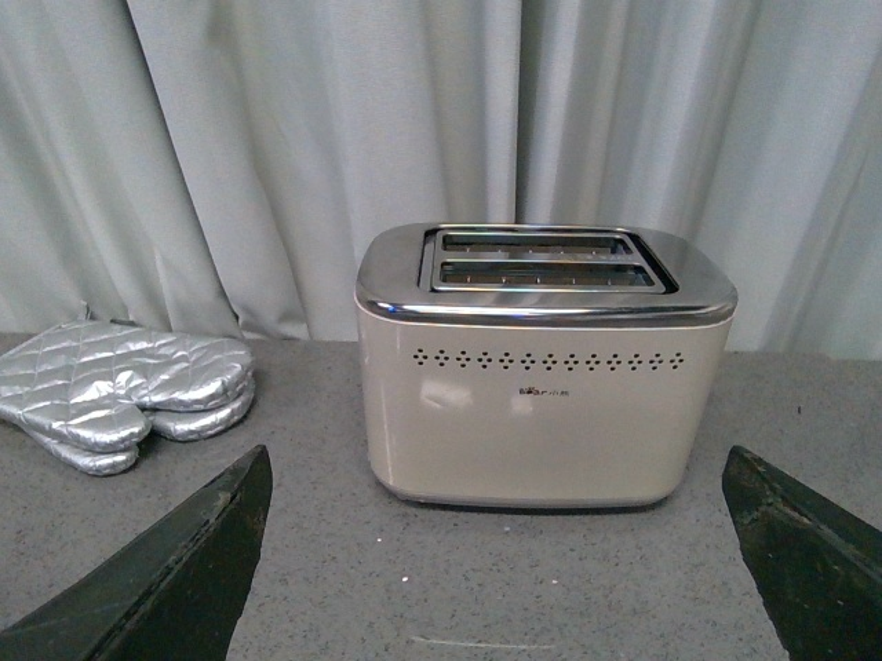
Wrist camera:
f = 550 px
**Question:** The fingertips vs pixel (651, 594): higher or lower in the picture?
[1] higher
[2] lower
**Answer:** 1

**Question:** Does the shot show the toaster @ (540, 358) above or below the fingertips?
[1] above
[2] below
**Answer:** 1

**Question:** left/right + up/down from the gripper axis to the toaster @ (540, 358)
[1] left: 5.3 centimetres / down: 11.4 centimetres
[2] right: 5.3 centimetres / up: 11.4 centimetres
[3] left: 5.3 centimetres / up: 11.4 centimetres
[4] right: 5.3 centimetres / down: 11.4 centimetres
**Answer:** 4

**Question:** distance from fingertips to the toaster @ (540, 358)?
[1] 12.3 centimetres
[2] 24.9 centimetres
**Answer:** 2

